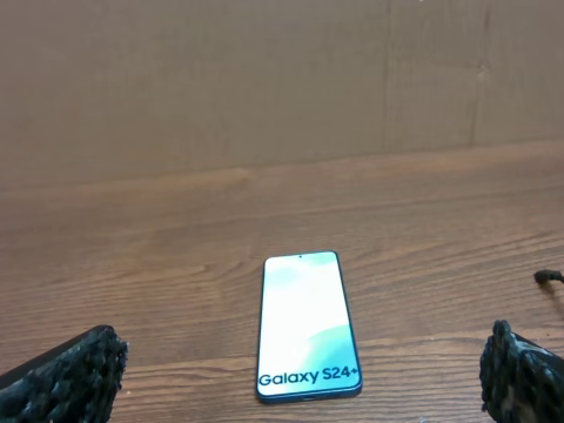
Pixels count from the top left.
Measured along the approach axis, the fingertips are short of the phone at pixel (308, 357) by 5 in.
